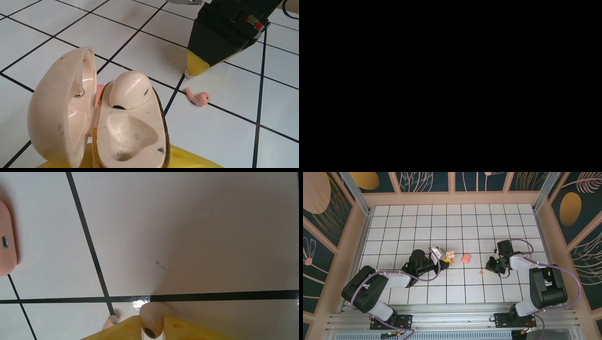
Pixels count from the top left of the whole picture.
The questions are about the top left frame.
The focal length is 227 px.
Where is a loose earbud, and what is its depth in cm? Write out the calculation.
Position in the image: (200, 98)
Endpoints: (186, 95), (208, 101)
Size in pixels = sqrt((208 - 186)**2 + (101 - 95)**2) = 23 px
Physical size ~ 2.7 cm
Distance from the camera = focal length * physical size / size in pixels = 227 * 2.7 / 23 = 26.6 cm
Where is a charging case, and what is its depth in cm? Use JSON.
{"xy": [131, 136], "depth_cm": 7.0}
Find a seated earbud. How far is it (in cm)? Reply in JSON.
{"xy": [128, 90], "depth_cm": 7.9}
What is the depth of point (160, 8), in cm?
45.6
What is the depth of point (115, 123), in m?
0.072
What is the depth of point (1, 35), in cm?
33.7
